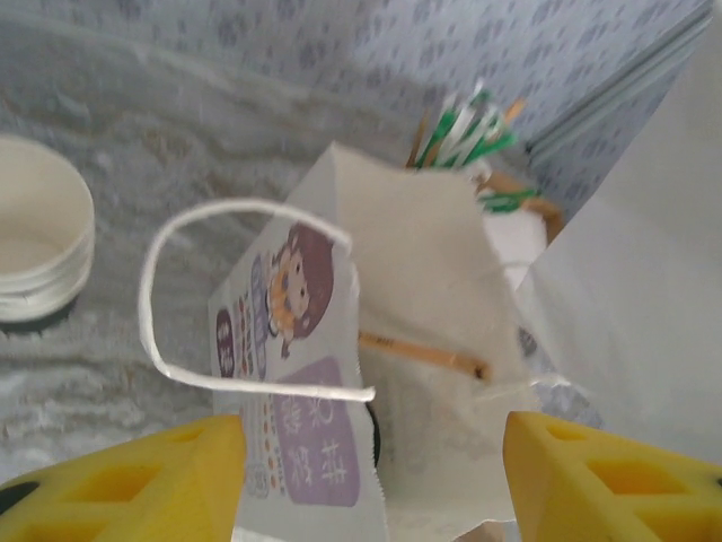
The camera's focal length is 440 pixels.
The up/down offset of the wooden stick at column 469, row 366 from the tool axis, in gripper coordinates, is 11.3 centimeters down.
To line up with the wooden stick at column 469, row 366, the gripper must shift right.
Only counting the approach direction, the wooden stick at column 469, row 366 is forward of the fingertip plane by 17.2 centimeters.
